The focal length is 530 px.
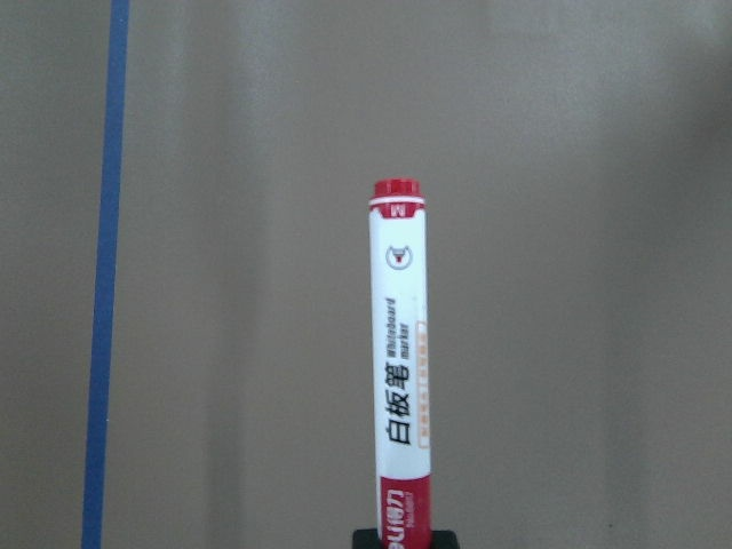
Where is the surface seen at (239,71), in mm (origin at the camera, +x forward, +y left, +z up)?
(286, 68, 110)

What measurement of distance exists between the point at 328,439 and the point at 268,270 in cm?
9.5

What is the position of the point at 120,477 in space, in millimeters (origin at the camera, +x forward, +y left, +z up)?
(275, 127, -104)

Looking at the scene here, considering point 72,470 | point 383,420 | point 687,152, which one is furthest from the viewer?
point 687,152

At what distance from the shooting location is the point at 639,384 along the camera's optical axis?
0.290m

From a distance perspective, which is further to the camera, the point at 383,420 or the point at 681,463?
the point at 681,463

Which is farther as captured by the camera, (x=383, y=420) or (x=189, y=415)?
(x=189, y=415)

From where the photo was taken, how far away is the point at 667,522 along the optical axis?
11.33 inches

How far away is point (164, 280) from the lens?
280 millimetres

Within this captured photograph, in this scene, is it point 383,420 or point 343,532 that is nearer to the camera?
point 383,420

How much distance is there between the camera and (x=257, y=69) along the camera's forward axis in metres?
0.286

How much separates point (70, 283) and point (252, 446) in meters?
0.128

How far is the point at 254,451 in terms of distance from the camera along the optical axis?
27.9 cm

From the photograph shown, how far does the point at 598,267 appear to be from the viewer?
0.955ft

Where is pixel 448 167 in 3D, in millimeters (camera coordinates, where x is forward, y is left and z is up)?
(289, -45, 59)

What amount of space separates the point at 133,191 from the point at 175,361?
93 mm

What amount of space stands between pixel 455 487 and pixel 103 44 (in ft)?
0.992

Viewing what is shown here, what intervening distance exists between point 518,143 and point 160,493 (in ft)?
0.874

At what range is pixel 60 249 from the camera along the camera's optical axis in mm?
277

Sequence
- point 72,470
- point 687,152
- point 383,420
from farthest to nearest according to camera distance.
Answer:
point 687,152, point 72,470, point 383,420

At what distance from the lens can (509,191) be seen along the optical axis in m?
0.290

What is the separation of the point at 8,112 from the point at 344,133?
17.8 cm

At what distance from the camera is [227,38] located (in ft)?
0.938
